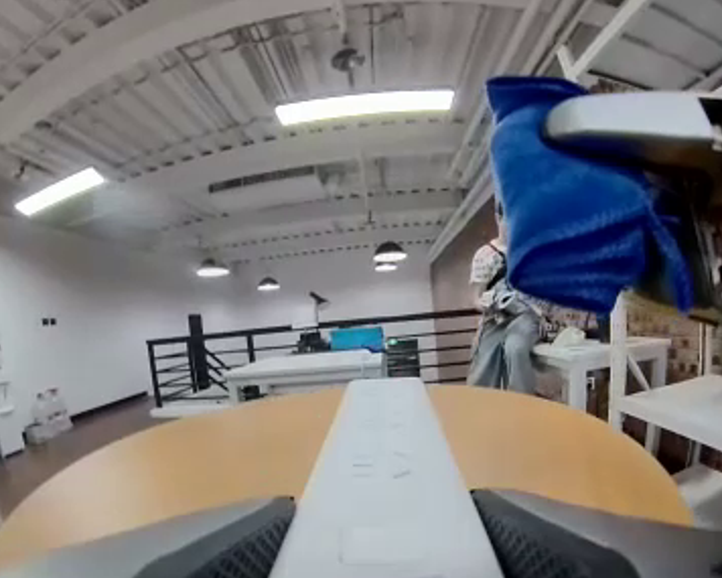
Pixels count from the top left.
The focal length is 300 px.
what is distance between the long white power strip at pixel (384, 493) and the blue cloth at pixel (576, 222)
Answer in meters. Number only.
0.13
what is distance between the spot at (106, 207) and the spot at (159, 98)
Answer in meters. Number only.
1.81
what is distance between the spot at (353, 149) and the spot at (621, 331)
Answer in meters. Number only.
2.77
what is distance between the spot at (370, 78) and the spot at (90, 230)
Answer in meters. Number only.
3.74
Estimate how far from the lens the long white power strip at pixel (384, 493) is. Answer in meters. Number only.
0.08
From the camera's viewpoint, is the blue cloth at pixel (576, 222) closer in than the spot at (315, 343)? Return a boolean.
true
